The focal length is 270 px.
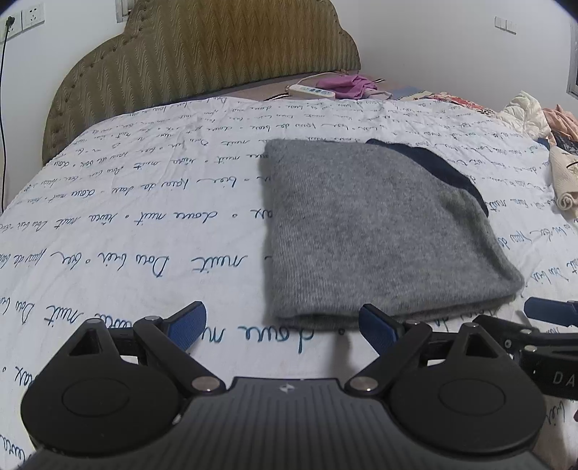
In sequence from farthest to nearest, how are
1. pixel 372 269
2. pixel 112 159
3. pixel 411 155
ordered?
pixel 112 159 > pixel 411 155 > pixel 372 269

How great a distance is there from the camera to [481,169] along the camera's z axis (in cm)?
36.5

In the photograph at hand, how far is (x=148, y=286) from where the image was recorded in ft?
0.635

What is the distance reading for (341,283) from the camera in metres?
0.163

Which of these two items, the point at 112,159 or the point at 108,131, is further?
the point at 108,131

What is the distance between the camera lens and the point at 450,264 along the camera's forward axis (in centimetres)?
18.0

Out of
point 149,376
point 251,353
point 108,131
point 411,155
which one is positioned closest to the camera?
point 149,376

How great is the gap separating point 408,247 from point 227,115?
19.24 inches

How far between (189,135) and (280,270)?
1.253ft

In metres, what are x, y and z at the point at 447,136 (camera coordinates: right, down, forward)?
(0.351, -0.231, 0.478)

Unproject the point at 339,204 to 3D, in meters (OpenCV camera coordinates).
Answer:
(0.043, -0.030, 0.210)

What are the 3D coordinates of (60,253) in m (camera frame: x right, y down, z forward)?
(-0.241, 0.011, 0.215)

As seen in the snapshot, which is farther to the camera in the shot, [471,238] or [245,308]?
[471,238]

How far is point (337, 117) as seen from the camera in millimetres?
509

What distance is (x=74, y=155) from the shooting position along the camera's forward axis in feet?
1.375

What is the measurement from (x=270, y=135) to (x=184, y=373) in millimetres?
433

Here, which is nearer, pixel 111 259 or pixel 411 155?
pixel 111 259

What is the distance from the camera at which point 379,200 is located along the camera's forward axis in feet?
0.722

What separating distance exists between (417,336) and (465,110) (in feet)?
2.651

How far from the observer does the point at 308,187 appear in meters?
0.220

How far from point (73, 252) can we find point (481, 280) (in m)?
0.377

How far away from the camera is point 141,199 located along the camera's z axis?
0.950 feet

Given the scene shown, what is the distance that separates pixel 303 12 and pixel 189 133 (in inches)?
51.32
